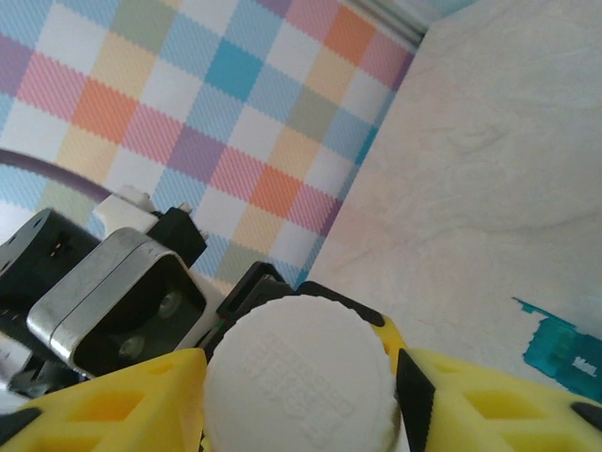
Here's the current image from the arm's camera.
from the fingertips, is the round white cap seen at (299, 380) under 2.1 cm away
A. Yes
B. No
A. Yes

